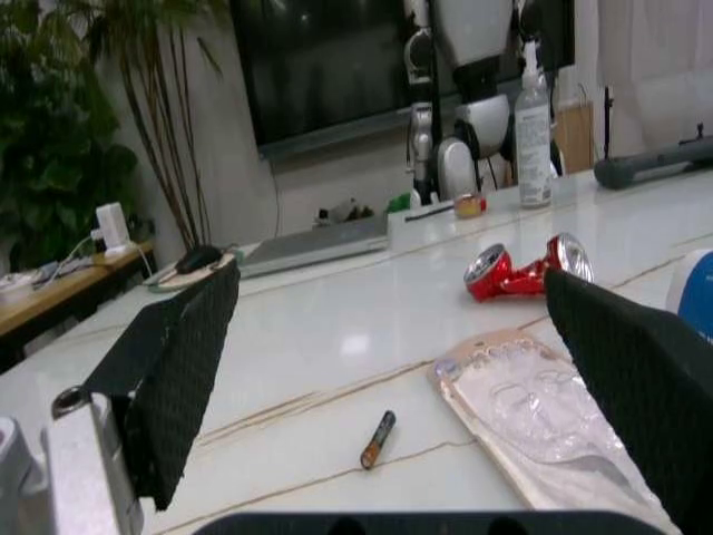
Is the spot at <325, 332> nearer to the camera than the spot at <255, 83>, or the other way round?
The spot at <325, 332>
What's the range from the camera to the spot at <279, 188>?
Around 2.54 m
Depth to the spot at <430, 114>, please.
Around 1.02 m
